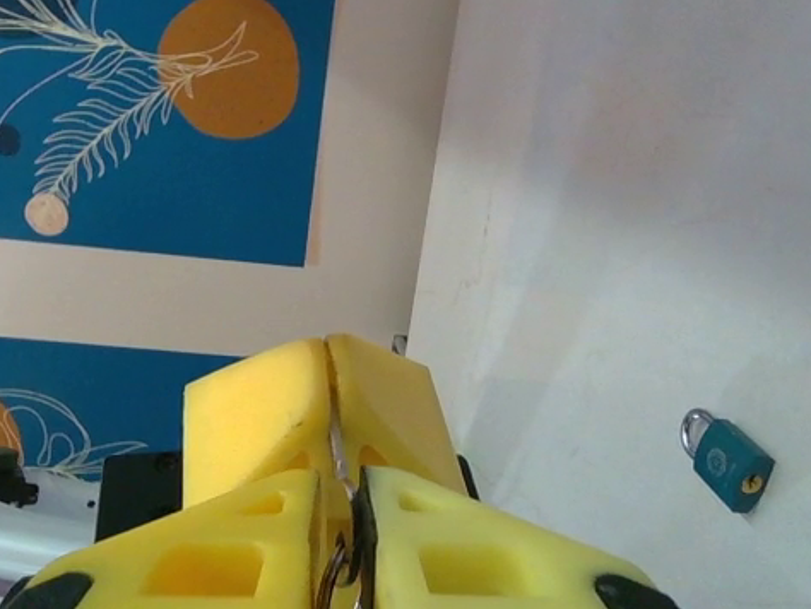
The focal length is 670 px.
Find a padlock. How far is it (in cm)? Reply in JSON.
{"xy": [733, 464], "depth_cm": 24.1}
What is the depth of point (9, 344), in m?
0.817
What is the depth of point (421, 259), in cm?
76.3
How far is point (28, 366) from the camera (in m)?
0.826
